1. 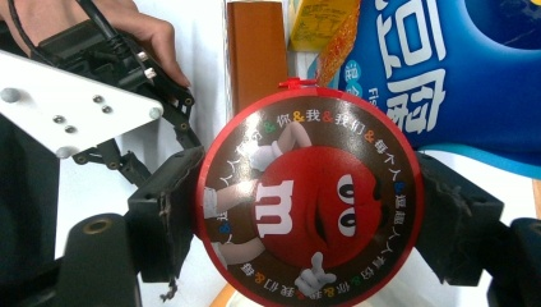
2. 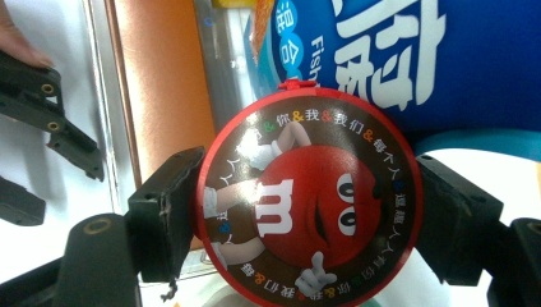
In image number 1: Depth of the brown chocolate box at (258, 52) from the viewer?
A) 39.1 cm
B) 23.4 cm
B
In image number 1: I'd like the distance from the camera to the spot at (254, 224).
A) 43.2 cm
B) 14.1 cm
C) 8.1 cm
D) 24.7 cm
C
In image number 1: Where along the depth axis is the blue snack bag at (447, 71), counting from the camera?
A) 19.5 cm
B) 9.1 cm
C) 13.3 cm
C
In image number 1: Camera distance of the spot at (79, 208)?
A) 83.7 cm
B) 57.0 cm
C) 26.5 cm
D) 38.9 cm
C
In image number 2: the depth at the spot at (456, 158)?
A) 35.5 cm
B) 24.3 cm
B
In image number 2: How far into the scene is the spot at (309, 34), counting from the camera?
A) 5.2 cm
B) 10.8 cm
B
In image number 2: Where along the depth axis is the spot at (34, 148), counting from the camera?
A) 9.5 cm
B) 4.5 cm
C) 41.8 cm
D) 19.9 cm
D
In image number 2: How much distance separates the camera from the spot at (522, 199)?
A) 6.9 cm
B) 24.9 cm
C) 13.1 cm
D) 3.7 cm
B
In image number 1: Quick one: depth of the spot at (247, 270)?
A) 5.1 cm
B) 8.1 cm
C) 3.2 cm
B
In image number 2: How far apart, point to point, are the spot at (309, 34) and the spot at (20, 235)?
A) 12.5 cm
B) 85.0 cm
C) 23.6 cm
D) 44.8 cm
C
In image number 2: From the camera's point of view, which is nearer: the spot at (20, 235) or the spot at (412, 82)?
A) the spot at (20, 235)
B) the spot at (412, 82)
B
